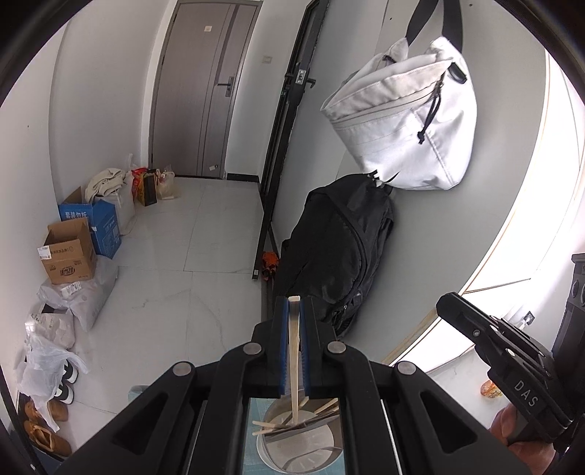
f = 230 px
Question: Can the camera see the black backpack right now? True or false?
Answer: True.

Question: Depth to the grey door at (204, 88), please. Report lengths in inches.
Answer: 63.7 inches.

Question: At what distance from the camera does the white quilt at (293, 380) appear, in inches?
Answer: This image doesn't seem to have a white quilt in it.

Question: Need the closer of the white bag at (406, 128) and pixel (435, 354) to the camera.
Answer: The white bag at (406, 128).

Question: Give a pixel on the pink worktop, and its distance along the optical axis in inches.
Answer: I don't see the pink worktop anywhere in the frame.

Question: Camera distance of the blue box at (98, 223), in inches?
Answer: 32.0 inches.

